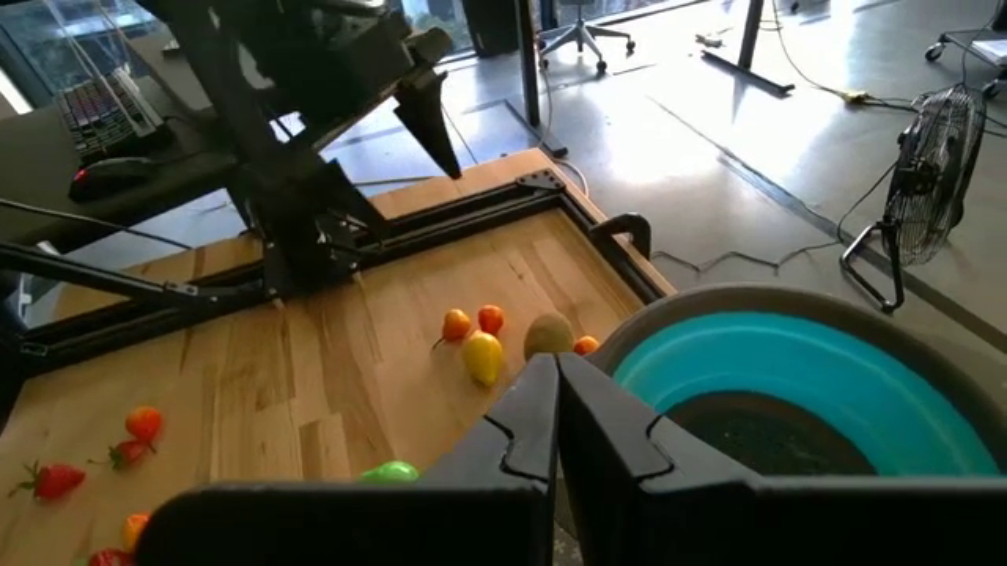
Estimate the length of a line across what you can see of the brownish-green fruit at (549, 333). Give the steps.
Physical size ≈ 5.1 cm
Endpoints: (524, 339), (572, 329)
Apparent size = sqrt((572 - 524)^2 + (339 - 329)^2) = 49 px
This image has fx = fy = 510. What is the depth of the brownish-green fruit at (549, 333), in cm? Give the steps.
Depth = focal length * physical size / apparent size = 510 * 5.1 / 49 = 53.1 cm
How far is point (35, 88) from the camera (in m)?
2.914
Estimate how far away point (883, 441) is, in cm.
28.2
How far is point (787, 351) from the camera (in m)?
0.313
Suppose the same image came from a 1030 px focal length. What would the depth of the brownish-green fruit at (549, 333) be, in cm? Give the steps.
Depth = focal length * physical size / apparent size = 1030 * 5.1 / 49 = 107.2 cm
